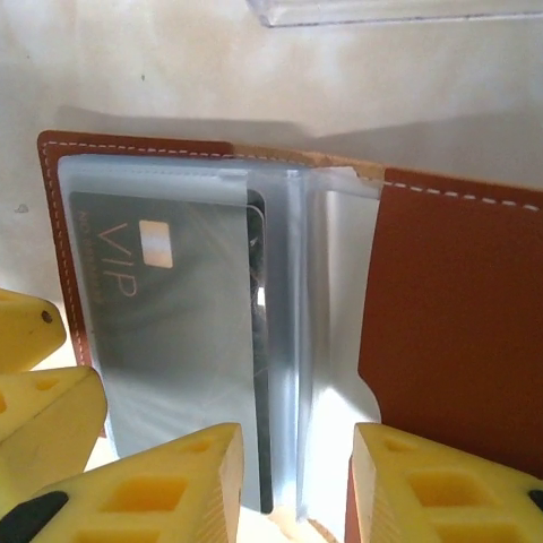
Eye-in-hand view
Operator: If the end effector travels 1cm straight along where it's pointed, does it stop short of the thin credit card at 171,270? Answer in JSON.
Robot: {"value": true}
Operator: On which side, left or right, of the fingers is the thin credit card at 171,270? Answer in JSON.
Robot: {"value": "left"}
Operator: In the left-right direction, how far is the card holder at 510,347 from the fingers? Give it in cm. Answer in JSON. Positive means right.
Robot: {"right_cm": 3.7}
